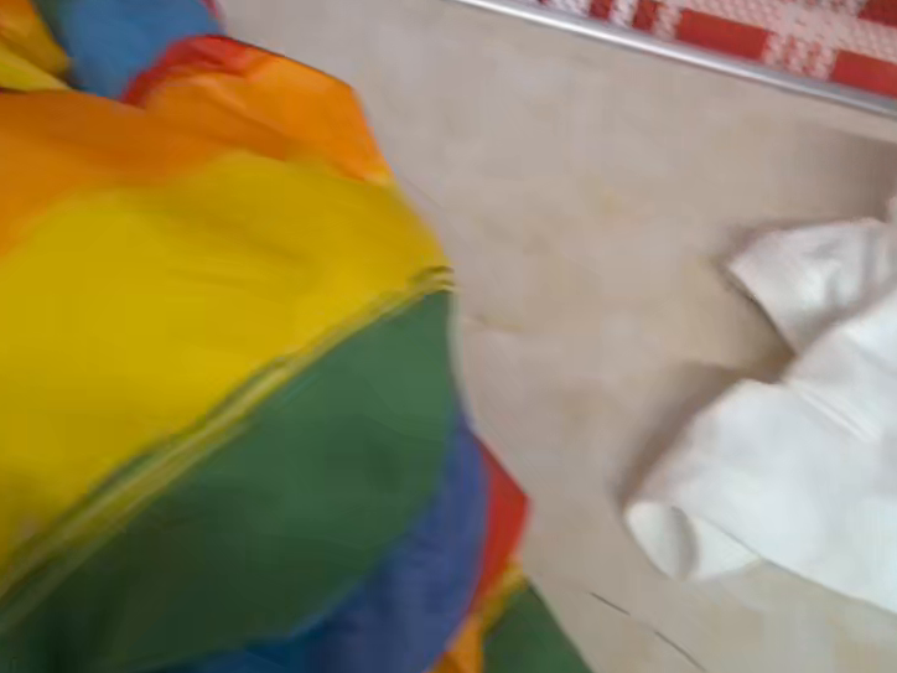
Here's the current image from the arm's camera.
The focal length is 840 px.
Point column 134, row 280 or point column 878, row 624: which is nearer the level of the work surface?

Point column 878, row 624

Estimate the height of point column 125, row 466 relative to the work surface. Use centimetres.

About 11.3 centimetres

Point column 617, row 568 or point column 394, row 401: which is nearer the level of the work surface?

Point column 617, row 568

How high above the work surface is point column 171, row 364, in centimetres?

About 12.7 centimetres

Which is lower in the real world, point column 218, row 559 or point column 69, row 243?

Point column 218, row 559

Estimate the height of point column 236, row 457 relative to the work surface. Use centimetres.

About 11.8 centimetres

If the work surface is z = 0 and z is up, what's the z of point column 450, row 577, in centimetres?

About 7.4 centimetres

